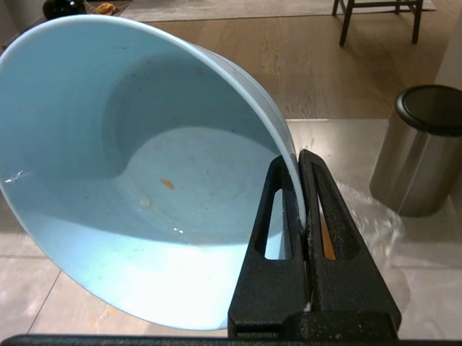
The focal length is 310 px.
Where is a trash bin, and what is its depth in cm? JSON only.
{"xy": [438, 119], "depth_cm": 71.3}
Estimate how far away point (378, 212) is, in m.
0.56
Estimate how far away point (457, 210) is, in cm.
89.2
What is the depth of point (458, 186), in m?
0.88
